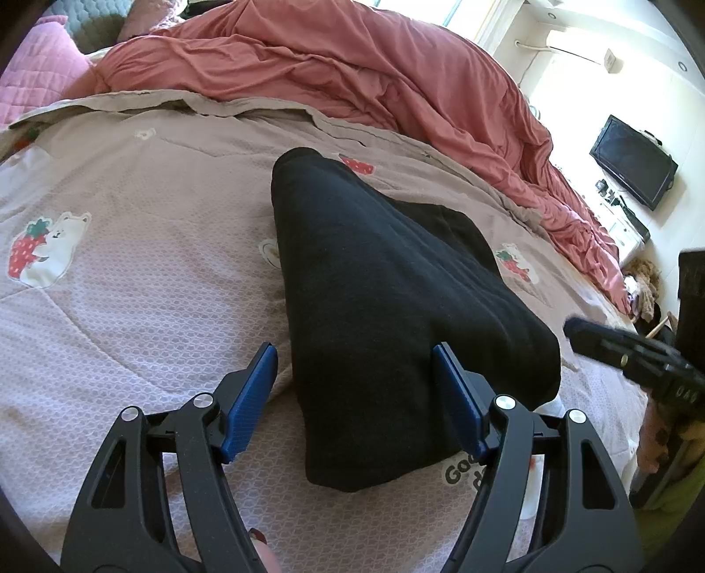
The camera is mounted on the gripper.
closer to camera: the surface at (234, 470) or the surface at (124, 268)?
The surface at (234, 470) is nearer.
Report the depth value at the black garment at (388, 282). (Use 'N/A' if it's out of view.)
119 mm from the camera.
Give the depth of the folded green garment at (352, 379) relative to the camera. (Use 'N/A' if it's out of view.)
N/A
